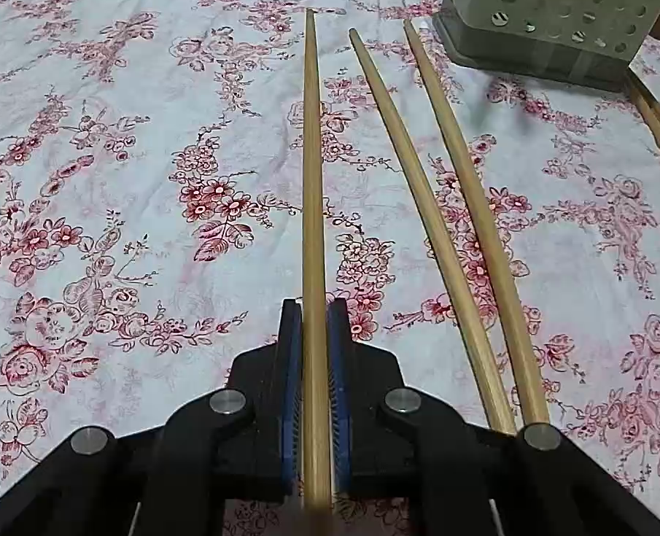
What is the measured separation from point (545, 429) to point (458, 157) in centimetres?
12.9

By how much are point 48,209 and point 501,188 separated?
180 millimetres

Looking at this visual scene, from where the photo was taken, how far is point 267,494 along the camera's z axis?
0.221ft

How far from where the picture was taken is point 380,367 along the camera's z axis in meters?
0.09

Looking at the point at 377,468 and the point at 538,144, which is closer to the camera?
the point at 377,468

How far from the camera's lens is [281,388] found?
0.08m

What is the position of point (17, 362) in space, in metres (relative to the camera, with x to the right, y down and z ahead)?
(-0.096, 0.033, 0.114)

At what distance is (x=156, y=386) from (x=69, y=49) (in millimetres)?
192

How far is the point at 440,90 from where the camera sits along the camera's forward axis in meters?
0.20

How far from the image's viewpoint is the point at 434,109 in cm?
19.5

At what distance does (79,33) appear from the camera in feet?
0.67

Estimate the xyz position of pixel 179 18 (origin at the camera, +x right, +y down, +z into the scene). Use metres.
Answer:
(-0.086, -0.140, 0.219)

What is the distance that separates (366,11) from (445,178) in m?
0.14

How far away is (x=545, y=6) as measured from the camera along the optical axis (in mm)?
189

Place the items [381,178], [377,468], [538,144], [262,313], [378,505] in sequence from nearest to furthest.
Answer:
[377,468]
[378,505]
[262,313]
[381,178]
[538,144]

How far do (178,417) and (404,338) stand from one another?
0.08 metres

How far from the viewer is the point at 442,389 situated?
13.0 cm

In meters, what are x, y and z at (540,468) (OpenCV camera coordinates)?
(0.034, 0.034, 0.063)

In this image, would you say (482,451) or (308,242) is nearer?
(482,451)

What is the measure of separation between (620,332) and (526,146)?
9.7 cm

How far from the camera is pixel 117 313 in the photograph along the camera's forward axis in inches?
5.07

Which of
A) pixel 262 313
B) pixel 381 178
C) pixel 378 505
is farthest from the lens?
pixel 381 178

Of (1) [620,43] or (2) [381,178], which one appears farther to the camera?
(1) [620,43]
